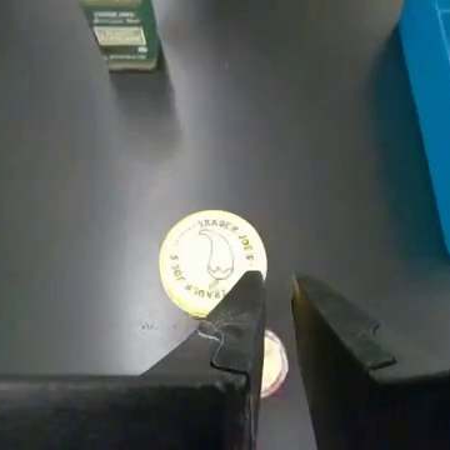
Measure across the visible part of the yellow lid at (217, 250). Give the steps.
Actual size ≈ 4.9 cm
Edges: (163, 288), (252, 227)
Apparent size = √((252 - 163)² + (288 - 227)²) = 108 px
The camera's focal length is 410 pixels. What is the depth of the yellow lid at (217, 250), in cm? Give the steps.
Distance = focal length × actual size / apparent size = 410 × 4.9 / 108 = 18.6 cm
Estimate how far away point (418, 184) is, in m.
0.32
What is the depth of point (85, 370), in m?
0.27
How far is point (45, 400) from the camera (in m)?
0.04
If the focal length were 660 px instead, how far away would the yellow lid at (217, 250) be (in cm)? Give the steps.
Distance = focal length × actual size / apparent size = 660 × 4.9 / 108 = 29.9 cm
